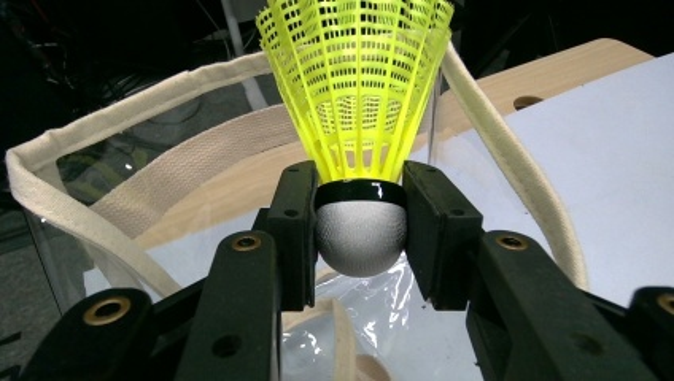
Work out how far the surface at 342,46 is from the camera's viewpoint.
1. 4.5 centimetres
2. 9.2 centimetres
2
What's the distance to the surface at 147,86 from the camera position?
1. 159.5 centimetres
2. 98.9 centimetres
1
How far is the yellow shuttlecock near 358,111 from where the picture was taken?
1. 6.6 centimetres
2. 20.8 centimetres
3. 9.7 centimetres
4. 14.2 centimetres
3
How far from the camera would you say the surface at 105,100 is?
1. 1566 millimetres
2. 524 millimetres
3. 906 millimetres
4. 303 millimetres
1
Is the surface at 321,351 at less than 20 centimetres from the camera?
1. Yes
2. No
2
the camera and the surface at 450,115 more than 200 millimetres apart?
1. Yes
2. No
1
